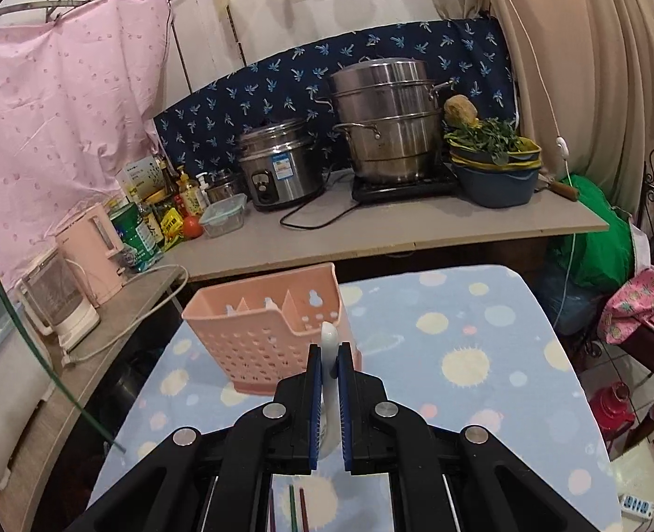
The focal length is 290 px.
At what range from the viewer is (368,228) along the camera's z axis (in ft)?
2.100

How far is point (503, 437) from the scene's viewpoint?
0.723 feet

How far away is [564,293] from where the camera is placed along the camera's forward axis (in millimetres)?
662

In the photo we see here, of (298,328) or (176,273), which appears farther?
(176,273)

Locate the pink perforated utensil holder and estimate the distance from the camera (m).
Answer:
[263,342], 0.306 m

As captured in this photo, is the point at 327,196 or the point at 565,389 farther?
the point at 327,196

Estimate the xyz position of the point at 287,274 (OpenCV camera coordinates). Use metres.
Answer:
(-0.045, 0.010, 0.332)

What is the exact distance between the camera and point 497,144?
18.87 inches

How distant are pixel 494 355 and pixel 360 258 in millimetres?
343

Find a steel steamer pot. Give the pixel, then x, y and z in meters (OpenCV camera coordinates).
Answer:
(387,127), at (0.141, -0.328, 0.619)

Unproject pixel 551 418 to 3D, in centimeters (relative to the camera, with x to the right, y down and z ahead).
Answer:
(24.5, 16.2, 21.2)

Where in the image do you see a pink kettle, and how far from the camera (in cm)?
(92,249), 59.3 cm

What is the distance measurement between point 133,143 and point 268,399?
1.169 meters

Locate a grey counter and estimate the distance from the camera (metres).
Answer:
[399,230], 0.598 metres

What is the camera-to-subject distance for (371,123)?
62.4 cm

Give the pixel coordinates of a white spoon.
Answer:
[330,342]

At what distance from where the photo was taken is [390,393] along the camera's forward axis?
12.44 inches

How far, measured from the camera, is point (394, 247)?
0.555m

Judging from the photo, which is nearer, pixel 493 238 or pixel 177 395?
pixel 177 395

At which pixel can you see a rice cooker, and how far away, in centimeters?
[277,164], 80.2 centimeters

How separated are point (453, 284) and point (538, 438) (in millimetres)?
291

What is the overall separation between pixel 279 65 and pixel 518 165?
33.79 inches

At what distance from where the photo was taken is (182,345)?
0.508 m
